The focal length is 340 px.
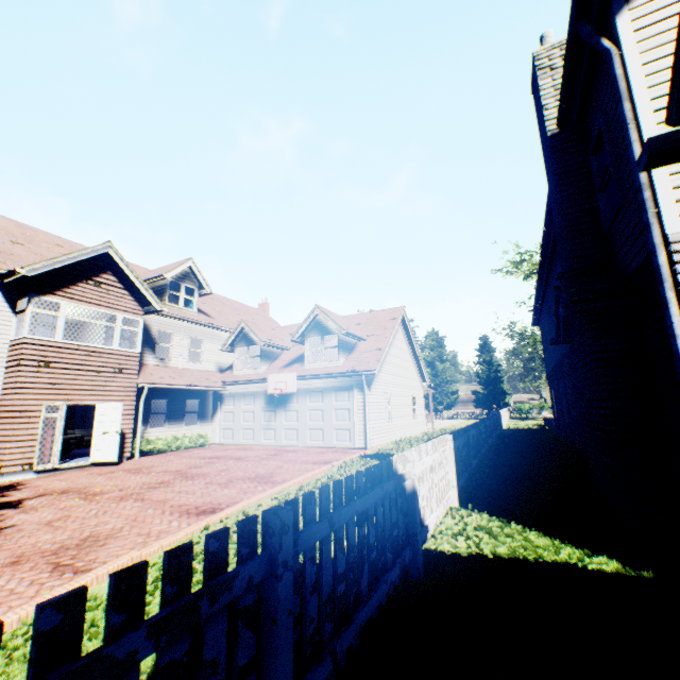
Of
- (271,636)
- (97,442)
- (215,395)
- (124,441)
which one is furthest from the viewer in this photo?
(215,395)

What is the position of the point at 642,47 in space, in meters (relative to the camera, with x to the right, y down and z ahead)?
(3.68, -3.56, 4.14)

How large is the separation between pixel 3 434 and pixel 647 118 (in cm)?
1756

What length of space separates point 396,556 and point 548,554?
2.18 m

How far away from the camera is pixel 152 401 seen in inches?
682

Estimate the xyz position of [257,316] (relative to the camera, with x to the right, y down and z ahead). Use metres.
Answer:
(-7.23, -2.10, 29.84)

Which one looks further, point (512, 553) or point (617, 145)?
point (617, 145)

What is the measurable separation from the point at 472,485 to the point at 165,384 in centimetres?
1428

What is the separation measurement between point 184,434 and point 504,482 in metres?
15.9

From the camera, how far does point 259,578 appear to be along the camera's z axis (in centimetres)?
173

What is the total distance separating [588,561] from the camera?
4.06 metres

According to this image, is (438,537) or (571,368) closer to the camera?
(438,537)

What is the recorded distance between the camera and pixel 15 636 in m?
3.76

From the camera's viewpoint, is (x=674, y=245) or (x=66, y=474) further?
(x=66, y=474)

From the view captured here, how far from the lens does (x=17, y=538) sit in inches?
250

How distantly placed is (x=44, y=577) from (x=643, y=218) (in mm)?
9160

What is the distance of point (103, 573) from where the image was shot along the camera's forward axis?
480cm

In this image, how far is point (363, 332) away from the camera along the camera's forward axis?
770 inches

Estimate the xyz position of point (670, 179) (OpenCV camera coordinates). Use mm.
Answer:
(3694, -1797, 3795)

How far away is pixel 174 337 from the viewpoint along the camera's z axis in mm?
18422

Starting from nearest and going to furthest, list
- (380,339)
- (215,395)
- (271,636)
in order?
(271,636), (380,339), (215,395)

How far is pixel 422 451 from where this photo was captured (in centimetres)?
491

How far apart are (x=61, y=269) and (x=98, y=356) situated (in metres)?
3.58
